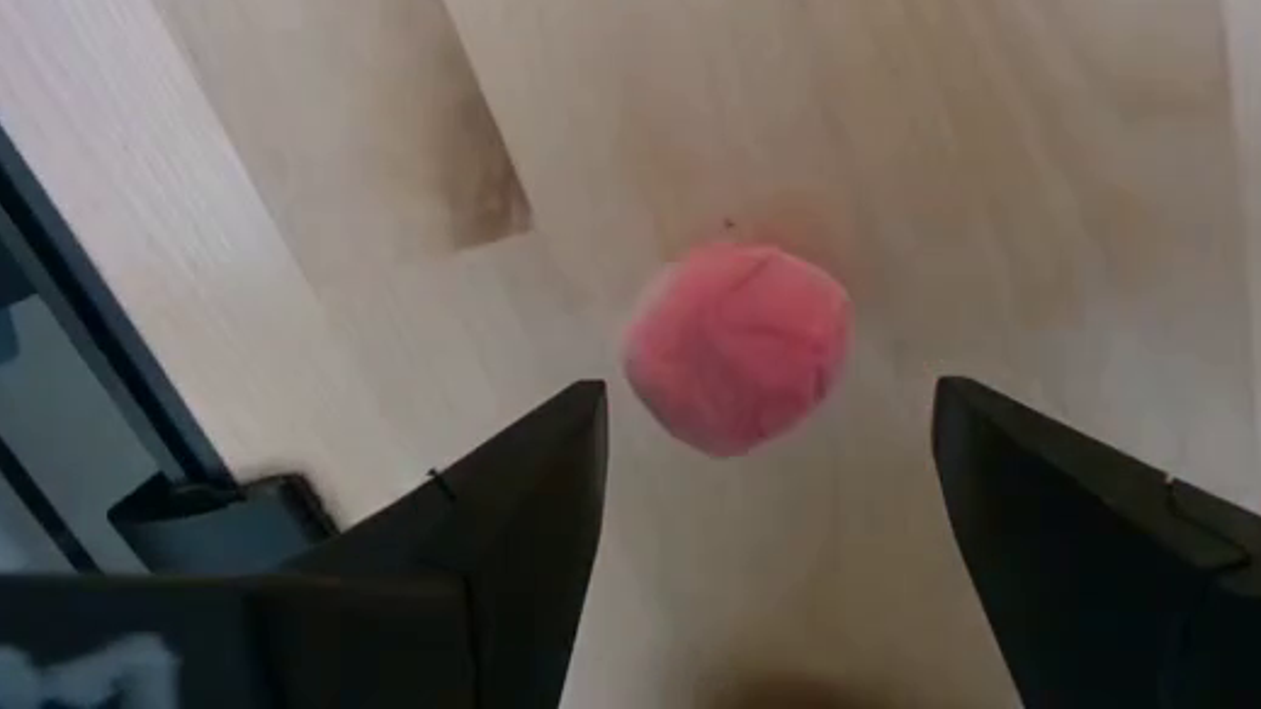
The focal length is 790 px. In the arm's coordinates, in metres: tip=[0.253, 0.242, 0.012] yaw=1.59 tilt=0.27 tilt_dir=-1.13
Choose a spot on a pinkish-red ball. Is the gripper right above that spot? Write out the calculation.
Pinkish-red ball: at (742, 329)
Where the gripper would land: (769, 409)
Gap right in the image ≈ -0.004 m
Gap up in the image ≈ 0.014 m
Image right, in the arm's axes = (cos(yaw), sin(yaw)) = (cos(1.59), sin(1.59)) = (-0.019, 1.000)
Image up, in the arm's axes = (-sin(yaw), cos(yaw)) = (-1.000, -0.019)
Move = gap right · image right + gap up · image up = -0.004 · (-0.019, 1.000) + 0.014 · (-1.000, -0.019) = (-0.014, -0.004) m
Target = tip + move = (0.253, 0.242) + (-0.014, -0.004) = (0.239, 0.238) m
Length of the move = √((-0.014)² + (-0.004)²) = 0.015 m
Lined up (within 0.02 m)? 0.015 < 0.02, so yes
